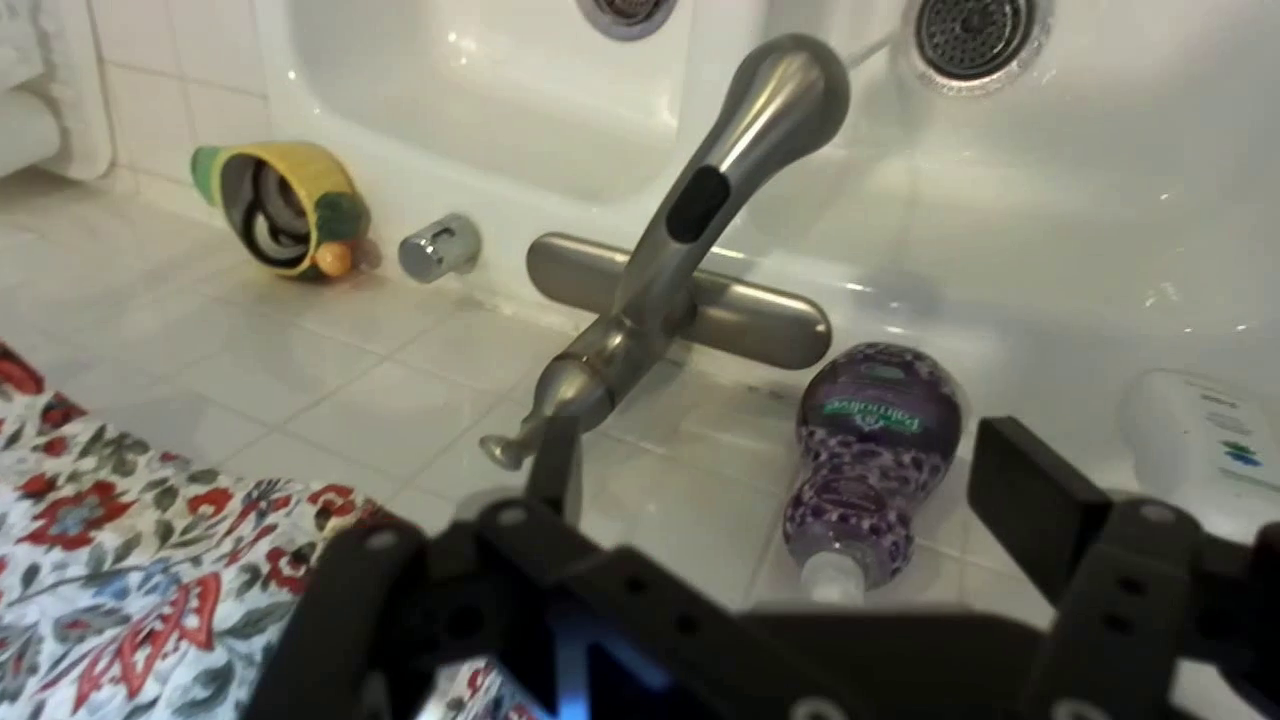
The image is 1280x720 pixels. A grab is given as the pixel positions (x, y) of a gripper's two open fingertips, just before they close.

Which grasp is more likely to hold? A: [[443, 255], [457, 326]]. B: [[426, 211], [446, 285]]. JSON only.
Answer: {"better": "B", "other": "finger_hits_object"}

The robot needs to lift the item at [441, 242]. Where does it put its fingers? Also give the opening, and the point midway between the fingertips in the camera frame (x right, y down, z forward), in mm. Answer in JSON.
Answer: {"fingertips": [[422, 215], [458, 283]], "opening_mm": 62, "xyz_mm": [-170, -94, 620]}

